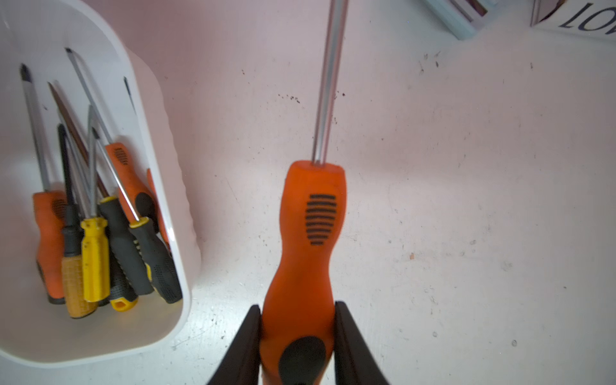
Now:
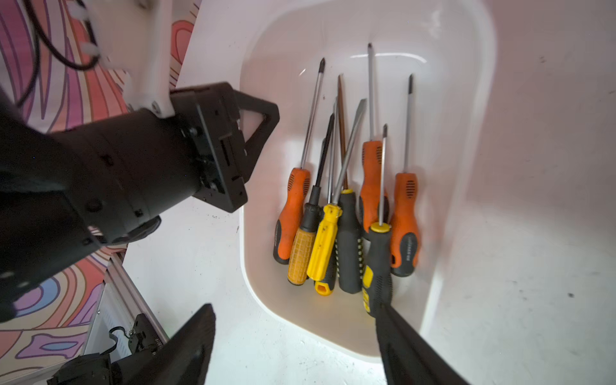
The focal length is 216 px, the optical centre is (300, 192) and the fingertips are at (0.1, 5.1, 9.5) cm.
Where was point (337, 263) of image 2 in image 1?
[123, 272]
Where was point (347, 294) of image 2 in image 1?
[146, 296]
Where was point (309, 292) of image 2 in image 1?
[106, 315]
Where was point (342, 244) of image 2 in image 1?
[120, 252]
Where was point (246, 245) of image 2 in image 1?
out of view
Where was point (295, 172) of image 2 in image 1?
[36, 198]
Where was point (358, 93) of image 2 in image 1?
[82, 98]
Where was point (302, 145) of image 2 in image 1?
[37, 165]
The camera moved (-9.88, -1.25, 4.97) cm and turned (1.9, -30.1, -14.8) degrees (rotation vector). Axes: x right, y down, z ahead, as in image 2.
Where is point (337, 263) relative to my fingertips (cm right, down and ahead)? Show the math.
Same point in image 1: (123, 272)
Lens distortion: small
With the camera's turn undone = (123, 272) rotated by (-1.9, 30.1, 14.8) degrees = (252, 236)
Disparity in x = 252 − 337 = -85 px
Pixels from centre = 252 − 300 = -48 px
Depth = (focal length × move right − pixels from centre × move ahead) / disparity = (216 × (-9.88) − (-48) × 4.97) / (-85) = (-2134.08 − (-238.56)) / (-85) = -1895.52 / (-85) = 22.3 cm
Right of the camera ≈ 3.8 cm
Down from the camera ≈ 6.8 cm
Offset = (right, down, depth) − fingertips = (3.8, 6.8, 22.3) − (0.1, 5.1, 9.5) = (3.7, 1.7, 12.8) cm
Would the fingertips close on that exact spot? no
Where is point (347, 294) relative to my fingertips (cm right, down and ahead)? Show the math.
Same point in image 1: (146, 296)
Lens distortion: small
With the camera's turn undone = (146, 296) rotated by (-1.9, 30.1, 14.8) degrees = (261, 261)
Disparity in x = 261 − 347 = -86 px
Pixels from centre = 261 − 300 = -39 px
Depth = (focal length × move right − pixels from centre × move ahead) / disparity = (216 × (-9.88) − (-39) × 4.97) / (-86) = (-2134.08 − (-193.83)) / (-86) = -1940.25 / (-86) = 22.6 cm
Right of the camera ≈ 4.9 cm
Down from the camera ≈ 10.0 cm
Offset = (right, down, depth) − fingertips = (4.9, 10.0, 22.6) − (0.1, 5.1, 9.5) = (4.8, 4.9, 13.1) cm
Would the fingertips close on that exact spot? no
